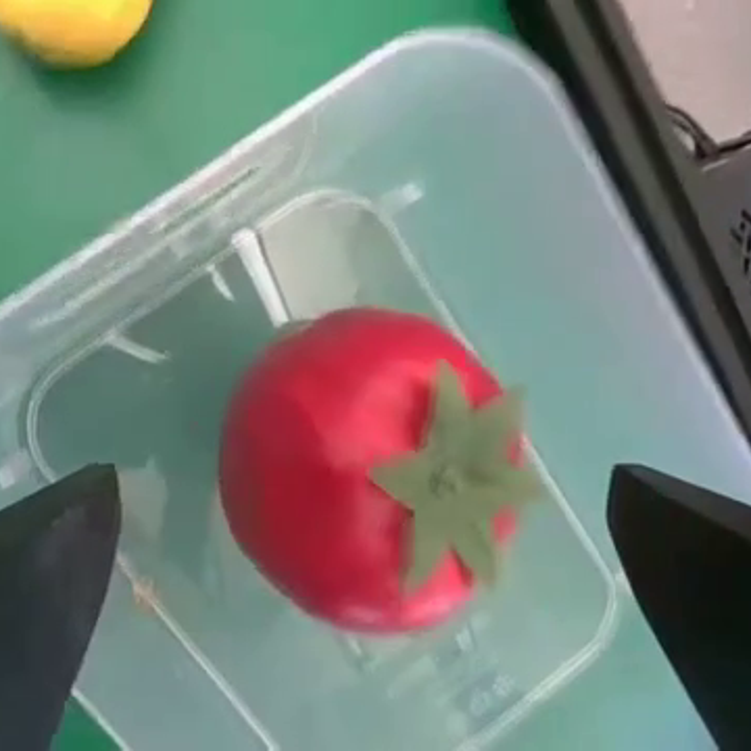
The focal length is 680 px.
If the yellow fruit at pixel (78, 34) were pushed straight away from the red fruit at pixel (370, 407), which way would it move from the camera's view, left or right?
left
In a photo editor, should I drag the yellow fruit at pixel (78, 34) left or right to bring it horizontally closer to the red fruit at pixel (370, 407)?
right
